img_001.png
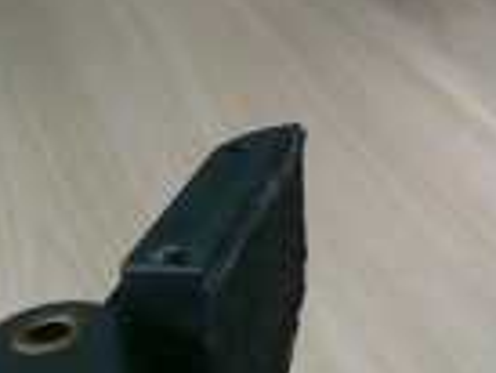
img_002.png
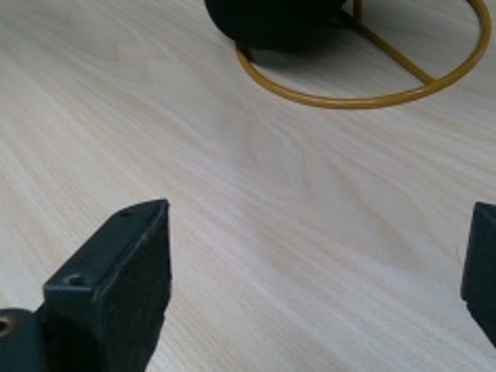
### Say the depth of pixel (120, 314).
Close to 74 mm.

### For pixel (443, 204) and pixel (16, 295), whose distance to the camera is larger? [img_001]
Pixel (16, 295).

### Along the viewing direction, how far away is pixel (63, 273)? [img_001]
Roughly 307 mm.

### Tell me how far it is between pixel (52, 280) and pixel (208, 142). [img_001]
approx 74 mm

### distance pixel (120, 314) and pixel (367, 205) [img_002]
About 152 mm, straight-line.

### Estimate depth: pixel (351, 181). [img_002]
It's 216 mm away.

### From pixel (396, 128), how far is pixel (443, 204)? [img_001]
roughly 42 mm

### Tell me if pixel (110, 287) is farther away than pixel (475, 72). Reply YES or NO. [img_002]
NO

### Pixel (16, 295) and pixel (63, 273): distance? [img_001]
Somewhere around 17 mm.

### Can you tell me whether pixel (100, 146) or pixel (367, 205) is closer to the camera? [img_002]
Closer: pixel (367, 205)

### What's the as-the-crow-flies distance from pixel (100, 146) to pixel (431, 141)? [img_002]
The distance is about 180 mm.

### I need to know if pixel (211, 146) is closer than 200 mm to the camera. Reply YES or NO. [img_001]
NO

